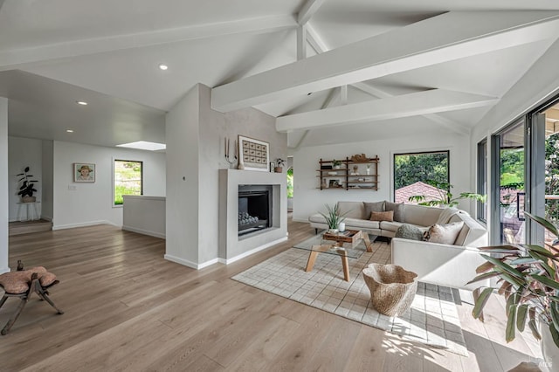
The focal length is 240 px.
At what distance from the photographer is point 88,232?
5949 millimetres

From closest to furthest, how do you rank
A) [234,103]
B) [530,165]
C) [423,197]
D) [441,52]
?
[441,52]
[530,165]
[234,103]
[423,197]

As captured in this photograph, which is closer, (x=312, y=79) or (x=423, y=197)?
(x=312, y=79)

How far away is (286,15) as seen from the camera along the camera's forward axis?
2.71m

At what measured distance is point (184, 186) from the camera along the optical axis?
3.63m

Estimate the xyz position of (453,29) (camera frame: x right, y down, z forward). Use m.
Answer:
(1.42, -1.28, 1.94)

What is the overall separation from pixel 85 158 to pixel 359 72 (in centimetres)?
792

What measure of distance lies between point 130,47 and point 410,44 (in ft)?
8.67

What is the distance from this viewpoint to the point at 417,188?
233 inches

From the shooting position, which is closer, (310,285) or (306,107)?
(310,285)

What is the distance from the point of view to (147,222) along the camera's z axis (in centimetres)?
576

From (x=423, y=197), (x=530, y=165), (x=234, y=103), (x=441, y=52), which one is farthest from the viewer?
(x=423, y=197)

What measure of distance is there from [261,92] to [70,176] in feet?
22.3

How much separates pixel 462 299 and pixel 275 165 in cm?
369

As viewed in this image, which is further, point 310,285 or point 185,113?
point 185,113

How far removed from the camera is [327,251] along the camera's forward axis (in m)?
3.09

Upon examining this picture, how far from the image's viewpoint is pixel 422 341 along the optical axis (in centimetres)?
189

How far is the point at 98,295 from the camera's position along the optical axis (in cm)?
264

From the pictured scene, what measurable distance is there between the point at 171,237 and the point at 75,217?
4.90m

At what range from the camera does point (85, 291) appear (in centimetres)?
274

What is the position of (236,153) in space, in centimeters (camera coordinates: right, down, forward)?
(-75, -57, 413)

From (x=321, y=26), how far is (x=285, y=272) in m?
3.25

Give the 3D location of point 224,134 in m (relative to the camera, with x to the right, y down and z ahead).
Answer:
(-0.90, -0.85, 3.87)
